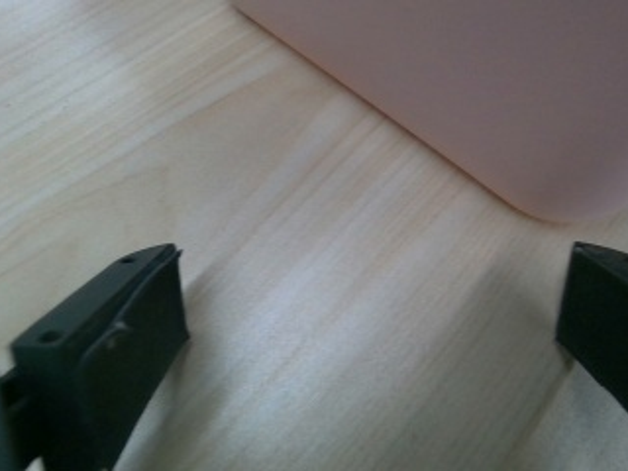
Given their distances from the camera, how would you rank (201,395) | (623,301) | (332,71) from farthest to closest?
(332,71), (201,395), (623,301)

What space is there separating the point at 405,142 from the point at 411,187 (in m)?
0.015

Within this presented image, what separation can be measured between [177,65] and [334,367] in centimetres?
10.4

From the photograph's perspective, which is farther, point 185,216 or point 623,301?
point 185,216

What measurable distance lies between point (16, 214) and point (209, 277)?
0.055 meters

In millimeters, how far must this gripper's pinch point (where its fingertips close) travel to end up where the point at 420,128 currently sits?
41

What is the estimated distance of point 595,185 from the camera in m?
0.091

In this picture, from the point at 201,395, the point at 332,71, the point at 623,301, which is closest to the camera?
the point at 623,301

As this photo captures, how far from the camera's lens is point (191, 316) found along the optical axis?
0.102m

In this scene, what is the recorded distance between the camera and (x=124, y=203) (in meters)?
0.115

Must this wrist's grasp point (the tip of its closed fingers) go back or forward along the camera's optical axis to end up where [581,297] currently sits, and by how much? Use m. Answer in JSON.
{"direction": "back", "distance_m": 0.033}

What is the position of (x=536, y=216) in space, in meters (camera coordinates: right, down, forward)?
(0.058, -0.005, 0.109)

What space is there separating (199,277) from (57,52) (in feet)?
0.305

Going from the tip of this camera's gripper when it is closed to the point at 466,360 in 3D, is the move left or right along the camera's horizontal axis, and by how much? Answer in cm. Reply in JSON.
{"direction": "right", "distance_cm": 2.1}

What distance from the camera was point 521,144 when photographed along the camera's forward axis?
0.095m

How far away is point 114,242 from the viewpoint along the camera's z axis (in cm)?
11.1

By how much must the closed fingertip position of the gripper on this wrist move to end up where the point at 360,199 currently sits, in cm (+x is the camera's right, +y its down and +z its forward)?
(-0.1, -1.7, 0.1)

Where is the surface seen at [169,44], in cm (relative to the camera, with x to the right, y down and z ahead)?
(-4.7, -6.2, 13.9)

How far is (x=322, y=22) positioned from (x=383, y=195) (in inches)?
1.99

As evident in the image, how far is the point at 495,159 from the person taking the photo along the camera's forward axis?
0.104 meters

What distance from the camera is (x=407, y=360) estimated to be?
0.318ft

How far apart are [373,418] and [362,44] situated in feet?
0.304

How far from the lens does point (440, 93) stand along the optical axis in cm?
10.3

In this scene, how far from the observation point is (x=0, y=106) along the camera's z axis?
0.424 feet

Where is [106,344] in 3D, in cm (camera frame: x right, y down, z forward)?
(-3.0, 1.6, 6.2)

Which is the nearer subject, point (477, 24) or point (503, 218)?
point (477, 24)

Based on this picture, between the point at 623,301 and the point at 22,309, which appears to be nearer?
the point at 623,301
